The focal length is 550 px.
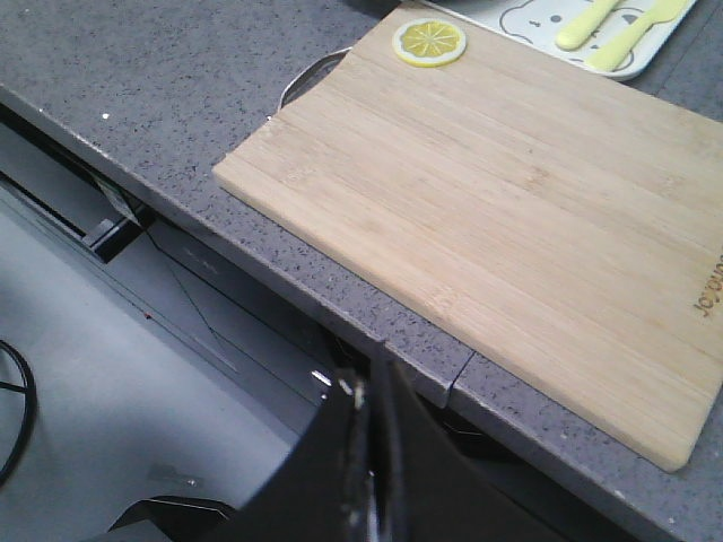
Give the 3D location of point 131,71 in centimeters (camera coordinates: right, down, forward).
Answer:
(-19.0, -15.7, 47.2)

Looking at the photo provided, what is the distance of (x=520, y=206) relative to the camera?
358 mm

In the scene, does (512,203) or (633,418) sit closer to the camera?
(633,418)

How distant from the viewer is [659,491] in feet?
0.91

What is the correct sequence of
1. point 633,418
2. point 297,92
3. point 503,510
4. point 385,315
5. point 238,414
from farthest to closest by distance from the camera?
point 238,414, point 297,92, point 385,315, point 633,418, point 503,510

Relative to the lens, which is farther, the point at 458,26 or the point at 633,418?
the point at 458,26

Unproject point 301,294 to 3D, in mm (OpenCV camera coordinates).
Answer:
(-37, 23, 359)

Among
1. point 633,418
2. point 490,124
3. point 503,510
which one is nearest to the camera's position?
point 503,510

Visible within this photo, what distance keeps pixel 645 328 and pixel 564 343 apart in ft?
0.15

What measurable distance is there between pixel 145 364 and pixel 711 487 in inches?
45.36

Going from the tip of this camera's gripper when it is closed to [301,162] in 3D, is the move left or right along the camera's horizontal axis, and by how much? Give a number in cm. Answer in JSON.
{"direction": "left", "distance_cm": 4.3}

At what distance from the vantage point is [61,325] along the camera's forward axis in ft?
4.23

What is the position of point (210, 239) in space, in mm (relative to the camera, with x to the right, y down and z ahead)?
(-105, -13, 397)

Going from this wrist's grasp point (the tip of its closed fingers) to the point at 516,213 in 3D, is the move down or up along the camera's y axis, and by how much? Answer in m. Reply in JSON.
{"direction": "up", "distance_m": 0.060}

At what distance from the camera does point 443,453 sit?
8.0 centimetres

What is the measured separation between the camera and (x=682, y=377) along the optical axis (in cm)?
29.3

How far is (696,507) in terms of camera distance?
10.77 inches

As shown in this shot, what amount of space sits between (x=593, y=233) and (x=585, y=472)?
0.14 meters

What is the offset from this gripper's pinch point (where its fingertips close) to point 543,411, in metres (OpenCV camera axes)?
(0.098, 0.051, 0.186)

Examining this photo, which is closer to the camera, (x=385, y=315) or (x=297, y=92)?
(x=385, y=315)

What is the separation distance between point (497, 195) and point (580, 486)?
0.577 feet

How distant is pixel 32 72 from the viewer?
1.565ft

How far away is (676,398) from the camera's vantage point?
288 mm

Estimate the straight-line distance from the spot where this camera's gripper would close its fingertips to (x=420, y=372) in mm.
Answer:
210

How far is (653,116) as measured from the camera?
39.4 centimetres

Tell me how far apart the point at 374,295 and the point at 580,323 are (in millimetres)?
120
